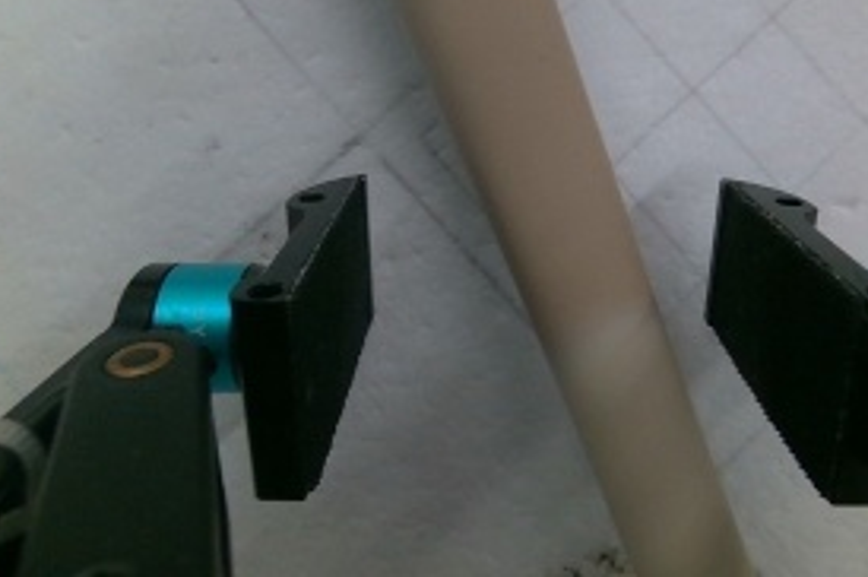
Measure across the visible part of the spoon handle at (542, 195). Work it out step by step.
True size ≈ 1.5 cm
Edge pixels: (493, 216), (610, 168)
Size in the image = √((610 - 493)² + (216 - 168)²) = 126 px
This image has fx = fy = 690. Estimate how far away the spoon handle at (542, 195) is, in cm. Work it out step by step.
Distance = focal length × true size / size in the image = 690 × 1.5 / 126 = 8.2 cm
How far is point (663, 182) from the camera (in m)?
0.114
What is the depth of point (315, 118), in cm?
11.1
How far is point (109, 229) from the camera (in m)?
0.108
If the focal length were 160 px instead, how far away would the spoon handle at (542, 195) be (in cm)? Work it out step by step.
Distance = focal length × true size / size in the image = 160 × 1.5 / 126 = 1.9 cm
